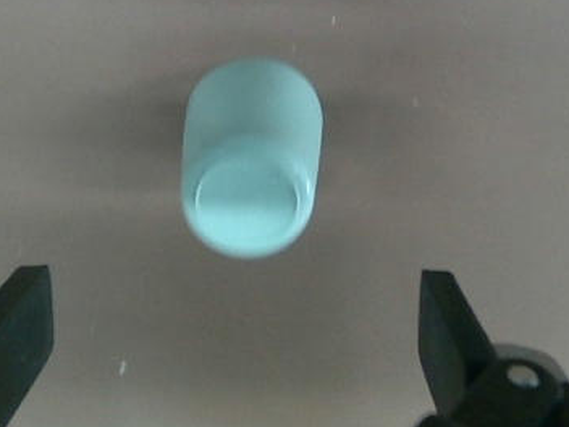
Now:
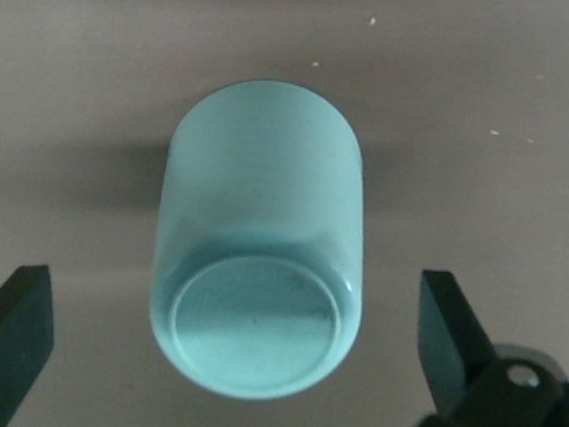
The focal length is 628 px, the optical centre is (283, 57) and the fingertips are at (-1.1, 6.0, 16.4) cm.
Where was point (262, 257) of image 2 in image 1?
[254, 158]
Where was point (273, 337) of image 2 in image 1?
[258, 209]
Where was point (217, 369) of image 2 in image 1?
[222, 231]
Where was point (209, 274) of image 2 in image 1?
[220, 170]
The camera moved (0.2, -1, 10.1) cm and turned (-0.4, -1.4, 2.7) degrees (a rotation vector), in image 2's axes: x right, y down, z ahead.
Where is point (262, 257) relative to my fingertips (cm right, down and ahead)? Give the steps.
In image 1: (254, 158)
Lens distortion: small
With the camera's turn undone = (254, 158) rotated by (0.4, 1.4, -2.7) degrees = (274, 154)
Shift in y = 154 - 257 = -103 px
Pixels from centre = 154 - 57 = 97 px
Depth = (focal length * move down - pixels from centre * move ahead) / shift = (628 * (-1) - 97 * 10.1) / (-103) = (-628 - 979.7) / (-103) = -1607.7 / (-103) = 15.6 cm
Right of the camera = (x - centre x) * depth / focal length = (262 - 283) * 15.6 / 628 = -0.5 cm
Down from the camera = (y - centre y) * depth / focal length = (257 - 57) * 15.6 / 628 = 5.0 cm
Offset = (right, down, depth) - fingertips = (-0.5, 5.0, 15.6) - (-1.1, 6.0, 16.4) = (0.6, -1.0, -0.8) cm
Between the fingers? maybe
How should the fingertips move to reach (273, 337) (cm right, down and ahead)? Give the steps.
In image 1: (258, 209)
Lens distortion: small
With the camera's turn undone = (258, 209) rotated by (0.4, 1.4, -2.7) degrees = (280, 205)
Shift in y = 205 - 337 = -132 px
Pixels from centre = 205 - 57 = 148 px
Depth = (focal length * move down - pixels from centre * move ahead) / shift = (628 * (-1) - 148 * 10.1) / (-132) = (-628 - 1494.8) / (-132) = -2122.8 / (-132) = 16.1 cm
Right of the camera = (x - centre x) * depth / focal length = (273 - 283) * 16.1 / 628 = -0.3 cm
Down from the camera = (y - centre y) * depth / focal length = (337 - 57) * 16.1 / 628 = 7.2 cm
Offset = (right, down, depth) - fingertips = (-0.3, 7.2, 16.1) - (-1.1, 6.0, 16.4) = (0.8, 1.2, -0.3) cm
Between the fingers? maybe
